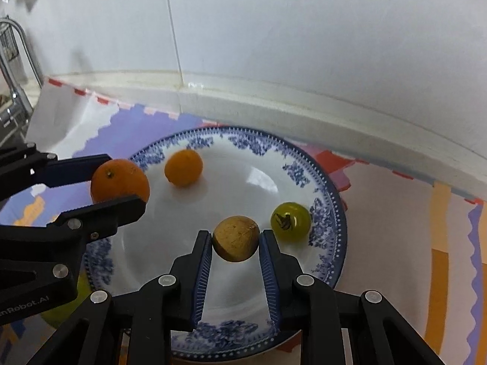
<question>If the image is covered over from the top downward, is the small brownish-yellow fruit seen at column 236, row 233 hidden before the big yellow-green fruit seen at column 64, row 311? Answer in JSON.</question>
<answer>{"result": "yes"}</answer>
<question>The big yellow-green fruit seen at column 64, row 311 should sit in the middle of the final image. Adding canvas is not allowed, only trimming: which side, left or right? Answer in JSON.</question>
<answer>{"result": "right"}</answer>
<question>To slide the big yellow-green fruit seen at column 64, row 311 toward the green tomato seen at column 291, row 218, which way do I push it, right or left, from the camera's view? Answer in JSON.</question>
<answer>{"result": "right"}</answer>
